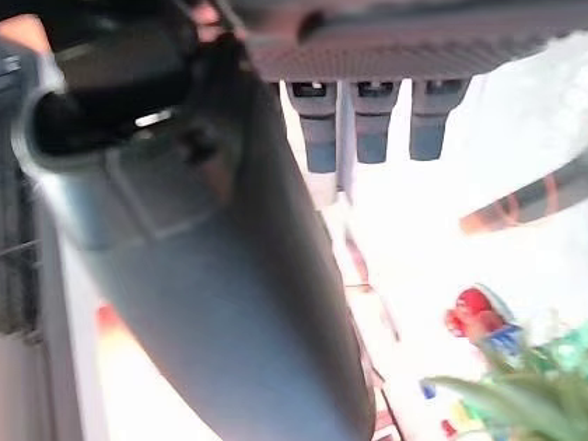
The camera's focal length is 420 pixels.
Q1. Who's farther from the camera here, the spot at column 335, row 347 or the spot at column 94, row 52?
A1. The spot at column 335, row 347

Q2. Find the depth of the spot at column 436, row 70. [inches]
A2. Approx. 2.8 inches

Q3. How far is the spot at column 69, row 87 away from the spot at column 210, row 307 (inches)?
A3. Approx. 1.3 inches

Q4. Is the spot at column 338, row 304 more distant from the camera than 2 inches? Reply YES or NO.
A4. YES

